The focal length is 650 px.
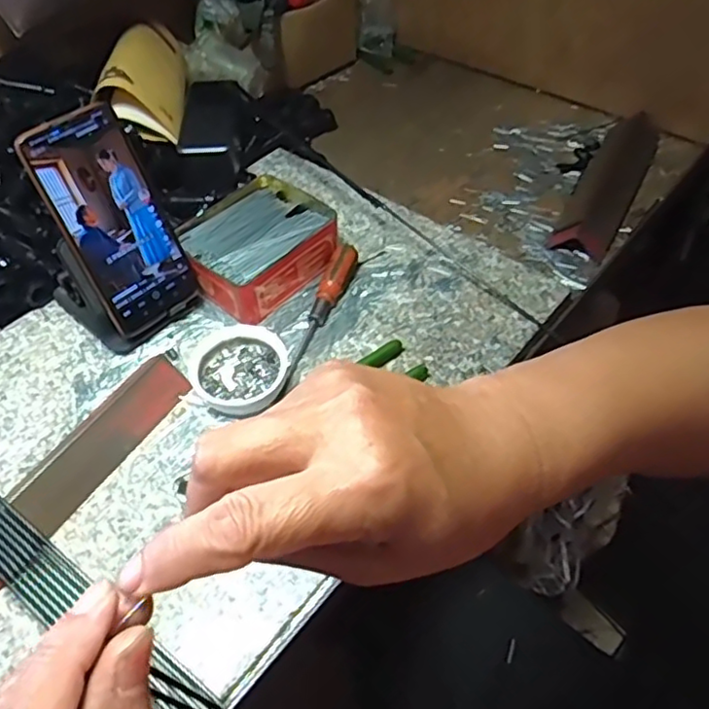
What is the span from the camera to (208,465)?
197mm

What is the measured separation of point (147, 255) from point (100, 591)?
1.216 feet

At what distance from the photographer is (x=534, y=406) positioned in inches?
9.83

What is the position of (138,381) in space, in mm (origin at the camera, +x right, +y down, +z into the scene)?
(-163, 20, 481)

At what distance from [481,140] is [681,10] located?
0.251m

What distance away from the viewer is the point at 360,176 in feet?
2.374

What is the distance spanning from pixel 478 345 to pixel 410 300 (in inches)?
2.86

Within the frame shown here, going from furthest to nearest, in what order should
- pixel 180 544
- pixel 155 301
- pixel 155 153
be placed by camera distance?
pixel 155 153 → pixel 155 301 → pixel 180 544

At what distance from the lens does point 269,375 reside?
1.612 feet

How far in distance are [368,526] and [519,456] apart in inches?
2.84

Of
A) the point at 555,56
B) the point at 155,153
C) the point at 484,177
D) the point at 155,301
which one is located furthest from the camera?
the point at 555,56

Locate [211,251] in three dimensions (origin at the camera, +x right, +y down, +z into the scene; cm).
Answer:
(-12.4, -9.0, 55.1)

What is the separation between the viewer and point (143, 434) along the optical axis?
1.557ft

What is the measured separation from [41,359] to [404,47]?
69.3 cm

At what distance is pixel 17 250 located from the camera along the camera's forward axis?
1.851 ft

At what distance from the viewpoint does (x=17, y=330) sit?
0.549m

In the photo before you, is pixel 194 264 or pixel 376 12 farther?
pixel 376 12

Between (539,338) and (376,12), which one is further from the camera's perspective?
(376,12)

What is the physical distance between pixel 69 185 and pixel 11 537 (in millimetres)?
244

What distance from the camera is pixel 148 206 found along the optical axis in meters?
0.498

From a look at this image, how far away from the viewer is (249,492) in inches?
7.34

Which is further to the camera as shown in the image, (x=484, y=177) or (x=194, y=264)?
(x=484, y=177)

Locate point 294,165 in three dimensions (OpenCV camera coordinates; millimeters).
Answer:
(-66, -208, 694)
